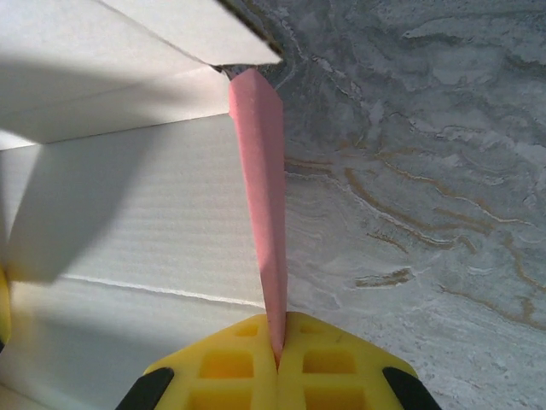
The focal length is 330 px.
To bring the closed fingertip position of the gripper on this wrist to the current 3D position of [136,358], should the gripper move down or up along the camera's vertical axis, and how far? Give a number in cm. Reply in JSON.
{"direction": "down", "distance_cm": 2.8}

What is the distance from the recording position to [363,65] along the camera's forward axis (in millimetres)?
143

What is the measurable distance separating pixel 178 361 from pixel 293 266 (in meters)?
0.093

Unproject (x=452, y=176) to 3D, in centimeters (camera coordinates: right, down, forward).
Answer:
(7.2, -1.2, 13.4)

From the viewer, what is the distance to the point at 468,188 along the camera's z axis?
132mm

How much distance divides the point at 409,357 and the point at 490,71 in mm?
120

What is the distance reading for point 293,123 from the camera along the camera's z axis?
0.153m

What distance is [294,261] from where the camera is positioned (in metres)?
0.155

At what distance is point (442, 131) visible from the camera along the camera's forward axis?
5.29 inches

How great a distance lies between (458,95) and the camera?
0.433ft

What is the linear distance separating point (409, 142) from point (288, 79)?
61mm

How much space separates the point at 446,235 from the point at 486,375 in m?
0.057

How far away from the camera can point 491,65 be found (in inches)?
5.04

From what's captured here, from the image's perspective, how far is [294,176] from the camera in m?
0.154

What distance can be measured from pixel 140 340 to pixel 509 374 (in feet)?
0.482

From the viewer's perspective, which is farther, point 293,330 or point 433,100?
point 433,100

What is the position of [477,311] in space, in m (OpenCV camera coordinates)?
(0.081, 0.042, 0.132)

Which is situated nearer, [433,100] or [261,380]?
[261,380]

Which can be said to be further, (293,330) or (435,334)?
(435,334)

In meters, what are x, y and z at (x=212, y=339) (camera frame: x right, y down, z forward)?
(-0.014, 0.031, 0.076)

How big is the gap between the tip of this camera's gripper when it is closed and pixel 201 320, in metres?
0.039

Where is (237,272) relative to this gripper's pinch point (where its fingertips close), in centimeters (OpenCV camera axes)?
(-1.3, -1.3, 1.9)

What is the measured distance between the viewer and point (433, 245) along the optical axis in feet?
0.447

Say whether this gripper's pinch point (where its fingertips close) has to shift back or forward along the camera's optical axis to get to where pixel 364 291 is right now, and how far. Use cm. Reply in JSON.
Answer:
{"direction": "forward", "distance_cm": 5.3}

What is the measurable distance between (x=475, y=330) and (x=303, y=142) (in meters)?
0.106
